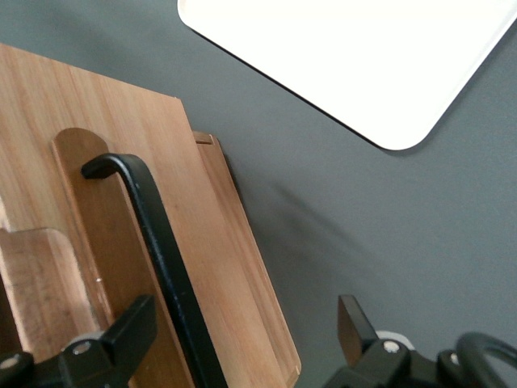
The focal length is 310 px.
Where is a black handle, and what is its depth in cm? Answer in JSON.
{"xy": [203, 364], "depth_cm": 13.3}
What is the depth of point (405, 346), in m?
0.10
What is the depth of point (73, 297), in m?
0.14
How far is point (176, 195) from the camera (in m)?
0.22
